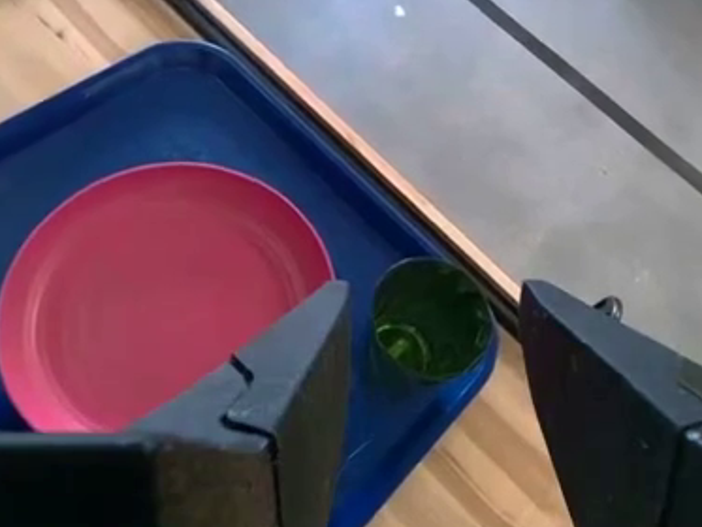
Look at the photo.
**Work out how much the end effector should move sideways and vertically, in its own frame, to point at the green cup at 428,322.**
Right: 20mm / down: 199mm.

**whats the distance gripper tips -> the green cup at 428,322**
374mm.

